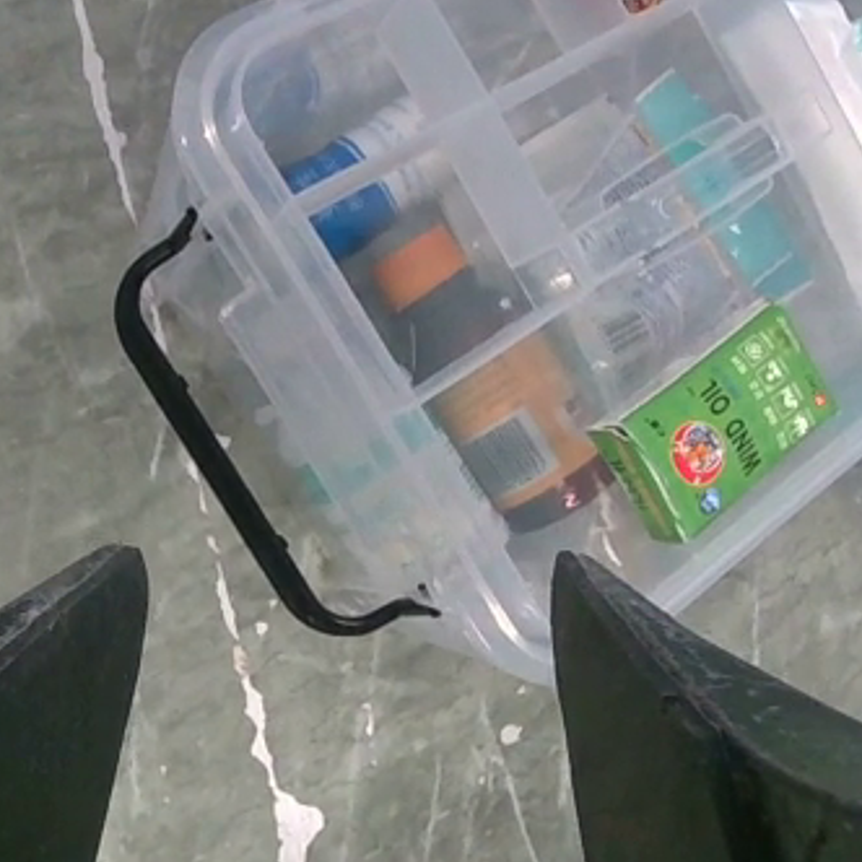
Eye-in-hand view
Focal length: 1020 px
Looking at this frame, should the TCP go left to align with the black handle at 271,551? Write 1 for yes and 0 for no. 1
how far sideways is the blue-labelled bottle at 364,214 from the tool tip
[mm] The side-to-side move that centers the gripper on the blue-labelled bottle at 364,214 is 10 mm to the left.
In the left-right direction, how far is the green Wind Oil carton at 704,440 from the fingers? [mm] The left-right offset of the green Wind Oil carton at 704,440 with respect to the end effector is 72 mm to the right.
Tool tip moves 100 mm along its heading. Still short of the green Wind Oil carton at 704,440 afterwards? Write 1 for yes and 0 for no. 0
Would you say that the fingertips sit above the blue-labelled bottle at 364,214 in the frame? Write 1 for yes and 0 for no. 0.
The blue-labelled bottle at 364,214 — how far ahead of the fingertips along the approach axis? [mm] In the gripper's forward direction, the gap from the tips to the blue-labelled bottle at 364,214 measures 180 mm.
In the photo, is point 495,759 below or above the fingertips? Point 495,759 appears below the fingertips in the photo.
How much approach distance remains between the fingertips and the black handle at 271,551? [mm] Looking down the gripper's axis, the fingertips are behind the black handle at 271,551 by 65 mm.
